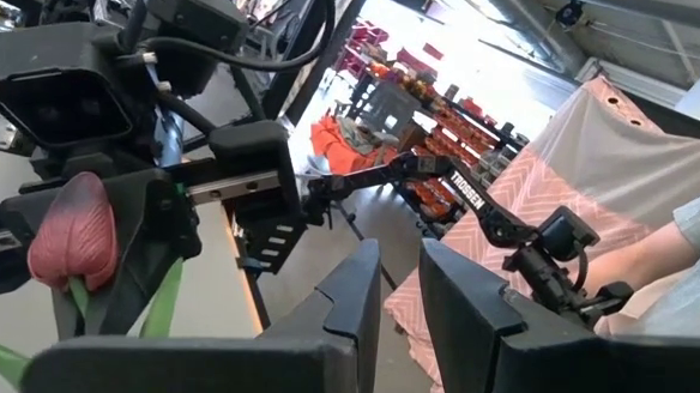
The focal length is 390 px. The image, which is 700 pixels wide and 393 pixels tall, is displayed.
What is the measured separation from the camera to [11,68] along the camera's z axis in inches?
6.29

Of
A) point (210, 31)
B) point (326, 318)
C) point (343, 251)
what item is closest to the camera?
point (326, 318)

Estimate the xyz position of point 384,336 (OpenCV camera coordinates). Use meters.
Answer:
(0.200, 0.811, 2.255)

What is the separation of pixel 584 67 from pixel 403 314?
514.4 centimetres

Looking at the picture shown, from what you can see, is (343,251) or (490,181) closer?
(343,251)

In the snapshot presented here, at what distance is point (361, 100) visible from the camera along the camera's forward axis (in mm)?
3929

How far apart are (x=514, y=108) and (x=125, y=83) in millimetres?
5448

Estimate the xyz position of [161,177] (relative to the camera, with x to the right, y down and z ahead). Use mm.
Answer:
(-86, -9, 180)

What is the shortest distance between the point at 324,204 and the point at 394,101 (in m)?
3.099

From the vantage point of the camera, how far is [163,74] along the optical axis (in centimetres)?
22.8

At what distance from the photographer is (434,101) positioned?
4048 mm

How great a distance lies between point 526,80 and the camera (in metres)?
5.387

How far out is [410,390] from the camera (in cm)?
199.9

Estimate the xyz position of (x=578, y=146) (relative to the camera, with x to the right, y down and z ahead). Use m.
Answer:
(1.108, -0.241, 1.840)

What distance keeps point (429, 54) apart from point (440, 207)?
238.7 cm

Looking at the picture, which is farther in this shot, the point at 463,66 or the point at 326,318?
the point at 463,66

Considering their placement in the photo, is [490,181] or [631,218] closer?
[631,218]

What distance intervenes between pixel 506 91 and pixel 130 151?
559.5 cm

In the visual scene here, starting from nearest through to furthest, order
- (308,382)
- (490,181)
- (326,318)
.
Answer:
1. (308,382)
2. (326,318)
3. (490,181)

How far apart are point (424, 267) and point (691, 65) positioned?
6.160 metres

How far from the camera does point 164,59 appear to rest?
0.222 meters

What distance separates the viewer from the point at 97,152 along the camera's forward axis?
0.628 ft

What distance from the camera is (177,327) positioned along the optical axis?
0.568 metres
